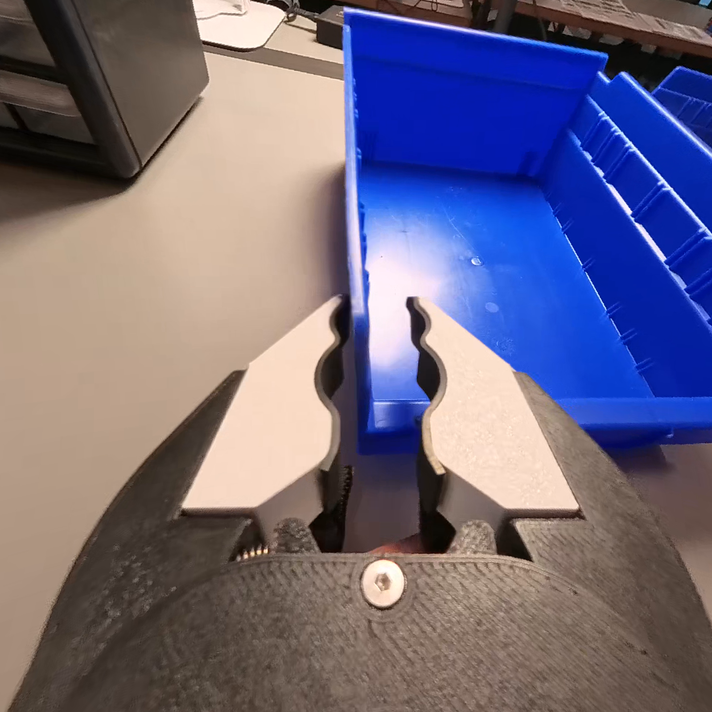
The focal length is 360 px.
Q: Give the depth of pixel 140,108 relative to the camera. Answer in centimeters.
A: 25.8 cm.
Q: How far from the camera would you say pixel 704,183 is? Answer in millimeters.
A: 189 mm.
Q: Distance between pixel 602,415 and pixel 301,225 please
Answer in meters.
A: 0.229 m.
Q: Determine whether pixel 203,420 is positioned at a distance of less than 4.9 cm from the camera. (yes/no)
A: No.
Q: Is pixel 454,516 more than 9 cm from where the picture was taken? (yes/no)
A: No.
